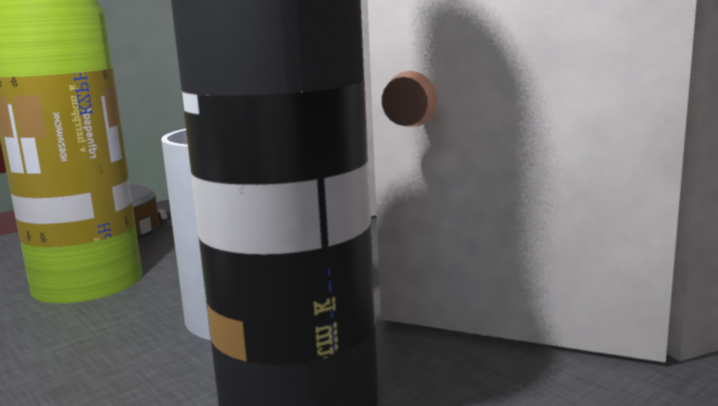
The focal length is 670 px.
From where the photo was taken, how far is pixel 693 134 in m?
0.312

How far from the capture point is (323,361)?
279mm

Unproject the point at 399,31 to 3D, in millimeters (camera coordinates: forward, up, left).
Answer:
(344, 88, -21)

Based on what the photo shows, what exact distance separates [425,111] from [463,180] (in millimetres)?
50

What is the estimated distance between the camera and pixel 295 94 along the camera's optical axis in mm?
247

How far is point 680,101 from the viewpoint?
30.0 cm

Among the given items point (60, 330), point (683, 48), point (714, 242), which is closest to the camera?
point (683, 48)

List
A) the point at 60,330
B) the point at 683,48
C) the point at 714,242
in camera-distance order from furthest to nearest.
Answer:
1. the point at 60,330
2. the point at 714,242
3. the point at 683,48

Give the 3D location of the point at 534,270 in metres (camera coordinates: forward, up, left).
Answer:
(0.349, -0.035, -0.091)

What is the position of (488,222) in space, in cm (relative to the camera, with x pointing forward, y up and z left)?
(35.2, -1.0, -6.8)

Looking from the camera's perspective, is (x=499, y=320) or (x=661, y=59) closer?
(x=661, y=59)

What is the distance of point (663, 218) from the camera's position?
0.316m

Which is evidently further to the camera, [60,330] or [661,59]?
[60,330]

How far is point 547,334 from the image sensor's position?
0.355 meters

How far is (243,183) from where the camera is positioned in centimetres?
25.6

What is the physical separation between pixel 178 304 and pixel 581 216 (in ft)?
0.849

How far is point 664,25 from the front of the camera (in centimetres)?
29.5

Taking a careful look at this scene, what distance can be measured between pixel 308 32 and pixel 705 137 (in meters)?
0.193

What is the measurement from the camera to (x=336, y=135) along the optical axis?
0.852 feet

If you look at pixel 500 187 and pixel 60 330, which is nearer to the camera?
pixel 500 187

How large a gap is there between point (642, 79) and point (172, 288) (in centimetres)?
32.6

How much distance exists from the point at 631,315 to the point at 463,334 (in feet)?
0.297

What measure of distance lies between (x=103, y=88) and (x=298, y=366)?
0.843 feet
